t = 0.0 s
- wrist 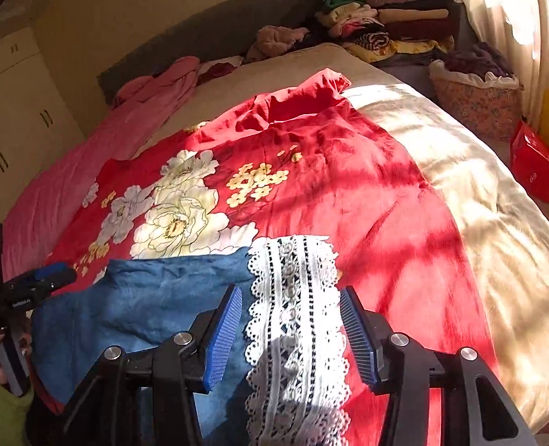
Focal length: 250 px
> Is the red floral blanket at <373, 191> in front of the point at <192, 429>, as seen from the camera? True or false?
False.
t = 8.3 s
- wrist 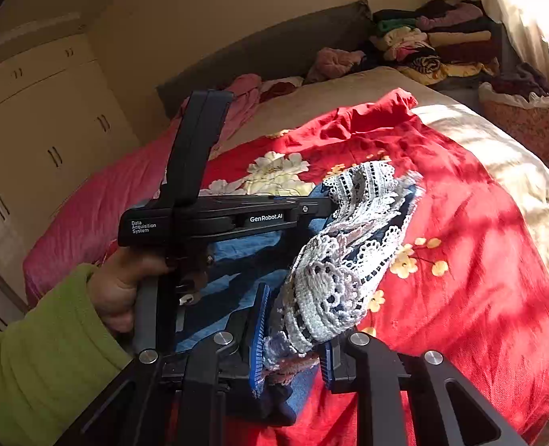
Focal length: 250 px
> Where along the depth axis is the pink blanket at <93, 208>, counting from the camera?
63.1 centimeters.
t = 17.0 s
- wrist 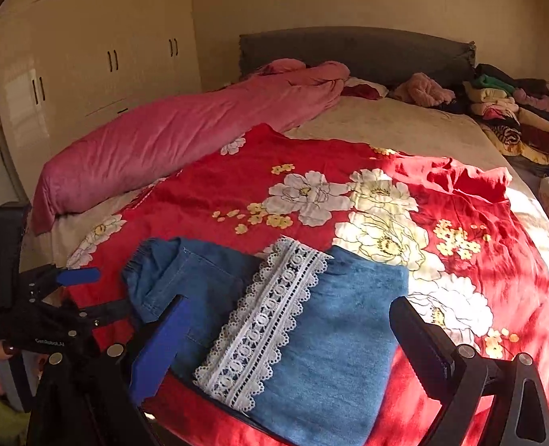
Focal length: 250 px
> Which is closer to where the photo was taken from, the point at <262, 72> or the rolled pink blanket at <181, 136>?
The rolled pink blanket at <181, 136>.
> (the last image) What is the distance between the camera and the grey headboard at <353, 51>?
155.5 centimeters.
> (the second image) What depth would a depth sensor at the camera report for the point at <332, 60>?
140.6 centimeters.
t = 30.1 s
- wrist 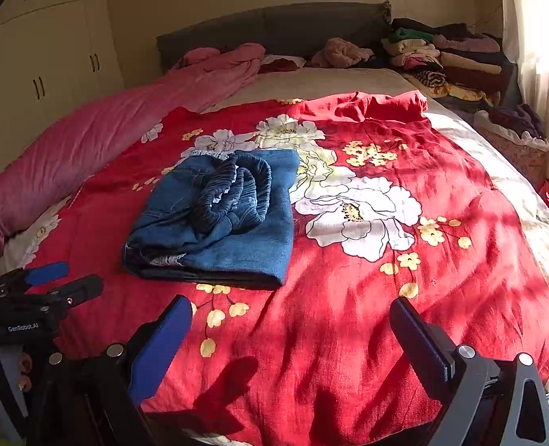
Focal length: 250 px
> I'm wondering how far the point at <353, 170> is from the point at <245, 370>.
30.0 centimeters.
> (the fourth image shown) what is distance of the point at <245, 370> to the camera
16.8 centimeters.
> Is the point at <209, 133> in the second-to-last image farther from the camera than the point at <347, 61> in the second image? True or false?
False.
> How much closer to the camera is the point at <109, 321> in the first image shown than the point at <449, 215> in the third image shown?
14.2 centimeters.
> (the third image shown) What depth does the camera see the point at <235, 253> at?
33.1 centimeters.
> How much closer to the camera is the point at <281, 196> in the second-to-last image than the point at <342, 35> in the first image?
71.7 centimeters.
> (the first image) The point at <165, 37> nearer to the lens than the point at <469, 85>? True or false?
False.
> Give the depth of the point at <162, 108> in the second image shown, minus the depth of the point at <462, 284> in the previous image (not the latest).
213.1 centimeters.
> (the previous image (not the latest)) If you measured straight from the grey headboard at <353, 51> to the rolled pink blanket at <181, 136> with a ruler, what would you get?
170.5 centimeters.
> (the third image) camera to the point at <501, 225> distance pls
31.7 centimeters.
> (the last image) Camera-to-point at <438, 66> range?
111.5 centimeters.
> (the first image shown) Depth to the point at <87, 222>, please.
46.4 centimeters.
